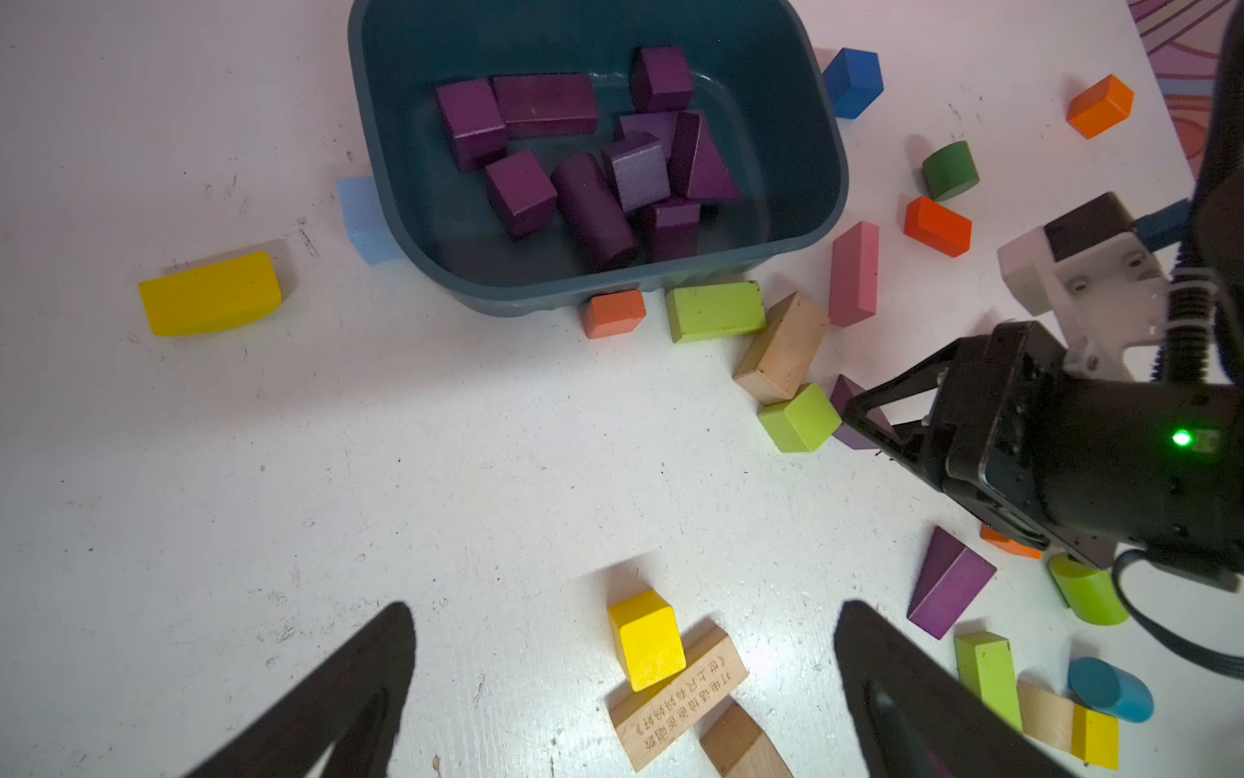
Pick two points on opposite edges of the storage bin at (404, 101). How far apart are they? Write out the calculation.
Physical size ≈ 24.2 cm
Edges: (370, 158), (846, 158)
Size in pixels = 846 - 370 = 476 px
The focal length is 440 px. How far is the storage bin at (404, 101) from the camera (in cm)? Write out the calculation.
Depth = focal length * physical size / size in pixels = 440 * 24.2 / 476 = 22.4 cm
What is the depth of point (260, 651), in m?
0.198
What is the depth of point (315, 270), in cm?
22.9
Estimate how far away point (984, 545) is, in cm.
30.8
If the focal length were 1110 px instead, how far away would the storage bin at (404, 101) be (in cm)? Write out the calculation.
Depth = focal length * physical size / size in pixels = 1110 * 24.2 / 476 = 56.4 cm
